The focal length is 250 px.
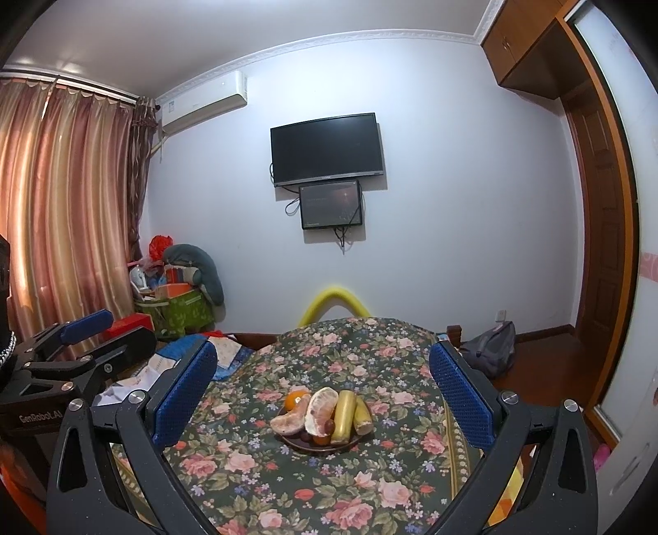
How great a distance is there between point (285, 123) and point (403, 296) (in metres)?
1.48

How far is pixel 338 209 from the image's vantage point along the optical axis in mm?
1563

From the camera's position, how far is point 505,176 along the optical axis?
1355 millimetres

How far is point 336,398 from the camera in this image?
1.499 feet

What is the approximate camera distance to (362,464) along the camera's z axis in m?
0.33

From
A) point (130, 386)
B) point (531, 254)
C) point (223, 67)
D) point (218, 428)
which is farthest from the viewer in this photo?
point (223, 67)

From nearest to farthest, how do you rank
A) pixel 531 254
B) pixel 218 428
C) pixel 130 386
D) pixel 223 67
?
pixel 218 428
pixel 130 386
pixel 531 254
pixel 223 67

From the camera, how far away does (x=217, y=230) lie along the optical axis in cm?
183.5

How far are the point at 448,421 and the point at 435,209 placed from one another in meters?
1.41

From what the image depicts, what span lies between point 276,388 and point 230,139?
1.82 m

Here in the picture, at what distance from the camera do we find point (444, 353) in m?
0.11

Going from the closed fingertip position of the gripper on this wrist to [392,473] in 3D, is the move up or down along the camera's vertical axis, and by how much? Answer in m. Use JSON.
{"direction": "down", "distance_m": 0.284}

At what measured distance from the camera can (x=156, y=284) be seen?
164.6 centimetres

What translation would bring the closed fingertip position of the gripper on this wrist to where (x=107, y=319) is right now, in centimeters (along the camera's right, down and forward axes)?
(-20.2, 0.7, 4.4)

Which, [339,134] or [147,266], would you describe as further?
[147,266]

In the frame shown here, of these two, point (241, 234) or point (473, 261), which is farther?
point (241, 234)

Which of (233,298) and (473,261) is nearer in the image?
(473,261)

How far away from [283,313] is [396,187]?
1.18m

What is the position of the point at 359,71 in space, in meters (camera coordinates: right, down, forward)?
(0.279, -1.469, 1.416)

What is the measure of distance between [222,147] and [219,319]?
1.40 m

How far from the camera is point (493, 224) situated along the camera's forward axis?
1.44 metres

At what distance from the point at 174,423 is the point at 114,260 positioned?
6.769 feet

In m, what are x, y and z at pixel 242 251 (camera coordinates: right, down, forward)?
(-0.582, -0.159, 1.823)

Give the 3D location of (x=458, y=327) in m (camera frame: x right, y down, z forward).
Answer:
(0.615, 0.244, 1.010)

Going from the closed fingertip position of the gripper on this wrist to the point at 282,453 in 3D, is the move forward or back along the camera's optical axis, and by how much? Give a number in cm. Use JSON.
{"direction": "forward", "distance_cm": 24.4}

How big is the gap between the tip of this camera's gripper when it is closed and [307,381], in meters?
0.57

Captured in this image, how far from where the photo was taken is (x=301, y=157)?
1558 mm
